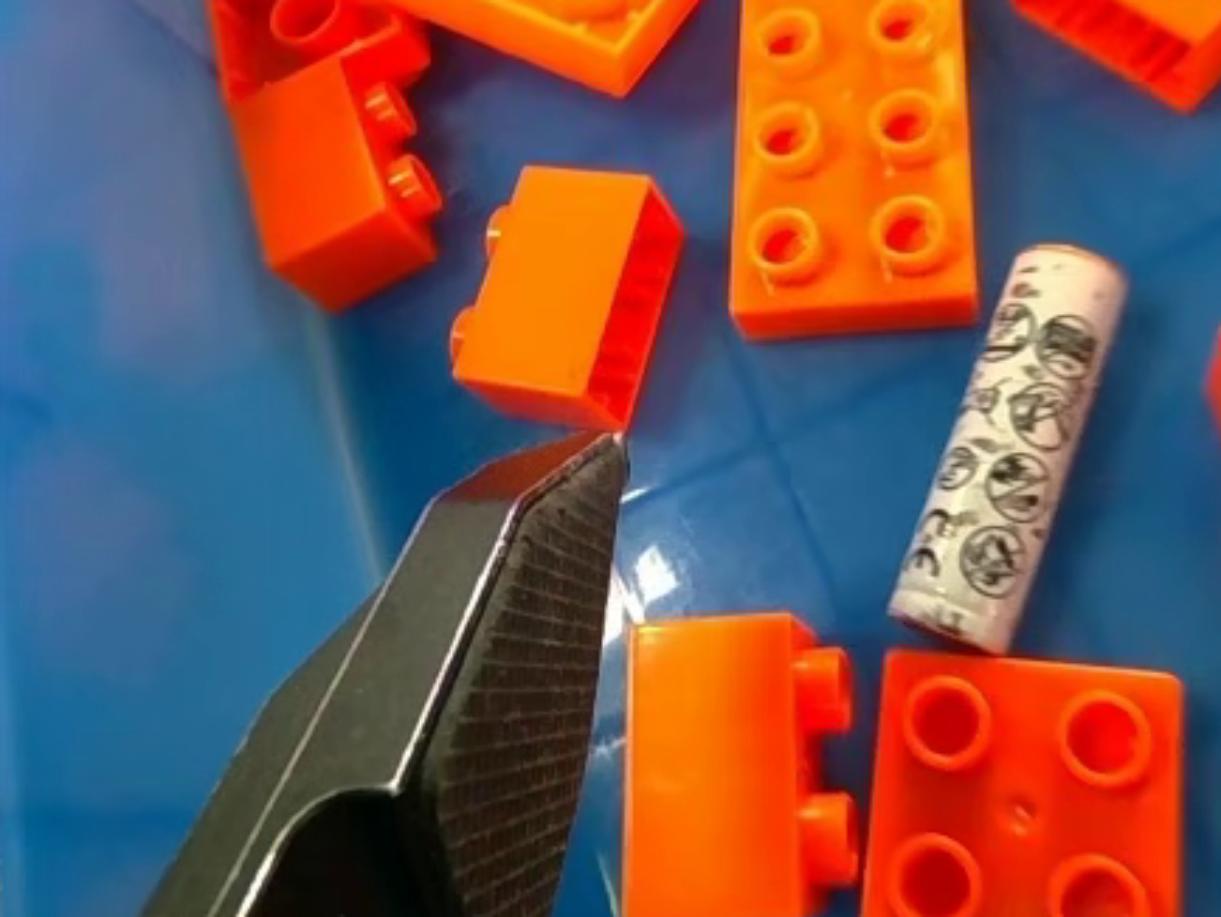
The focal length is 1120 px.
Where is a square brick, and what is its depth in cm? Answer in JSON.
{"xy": [1025, 828], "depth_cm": 11.4}
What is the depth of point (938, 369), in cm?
14.7
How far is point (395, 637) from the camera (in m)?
0.067
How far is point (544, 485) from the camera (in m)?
0.084
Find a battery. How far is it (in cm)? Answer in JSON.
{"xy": [1008, 448], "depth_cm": 13.0}
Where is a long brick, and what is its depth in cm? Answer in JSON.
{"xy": [853, 113], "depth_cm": 15.4}
